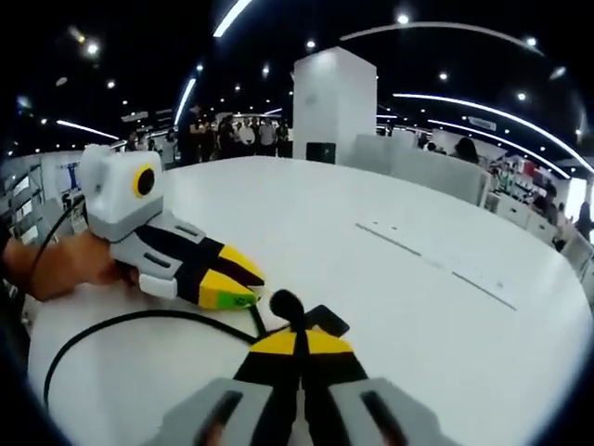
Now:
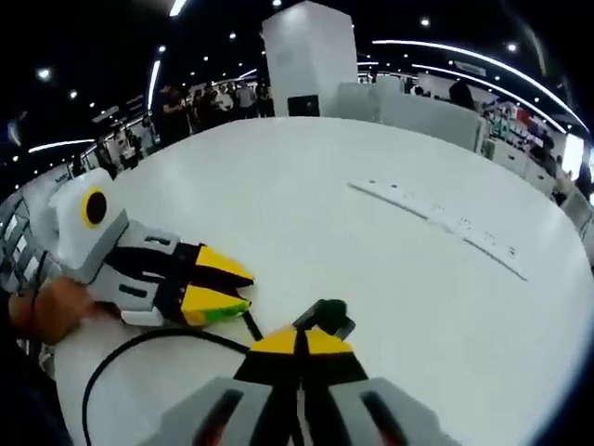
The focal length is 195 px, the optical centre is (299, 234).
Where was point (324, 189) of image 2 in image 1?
[333, 224]
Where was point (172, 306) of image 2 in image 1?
[190, 283]
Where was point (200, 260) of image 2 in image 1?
[222, 254]
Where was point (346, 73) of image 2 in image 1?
[365, 125]
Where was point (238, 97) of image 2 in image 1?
[261, 133]
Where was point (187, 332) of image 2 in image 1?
[192, 316]
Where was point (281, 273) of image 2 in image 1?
[289, 282]
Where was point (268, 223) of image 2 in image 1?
[281, 244]
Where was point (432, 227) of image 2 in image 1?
[425, 262]
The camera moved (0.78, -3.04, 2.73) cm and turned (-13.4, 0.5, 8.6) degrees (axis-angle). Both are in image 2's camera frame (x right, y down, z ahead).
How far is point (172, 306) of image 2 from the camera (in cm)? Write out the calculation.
In image 1: (190, 283)
Lens distortion: too large to triangulate
Depth by eye ≈ 10.2 cm
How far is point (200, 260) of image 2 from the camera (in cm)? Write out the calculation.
In image 1: (222, 254)
Lens distortion: too large to triangulate
Depth by eye ≈ 13.7 cm
